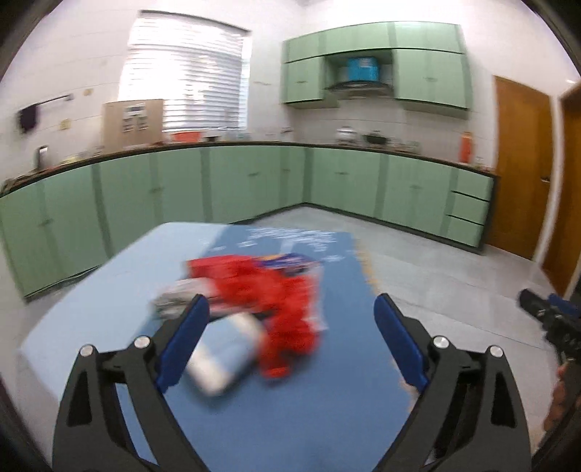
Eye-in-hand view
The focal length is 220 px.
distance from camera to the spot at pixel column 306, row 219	2.352 m
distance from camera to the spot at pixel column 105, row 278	0.317 m
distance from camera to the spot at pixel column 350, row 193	2.417 m
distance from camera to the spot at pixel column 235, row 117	2.264 m
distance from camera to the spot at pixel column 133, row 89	1.265 m
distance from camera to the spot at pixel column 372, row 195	2.248 m
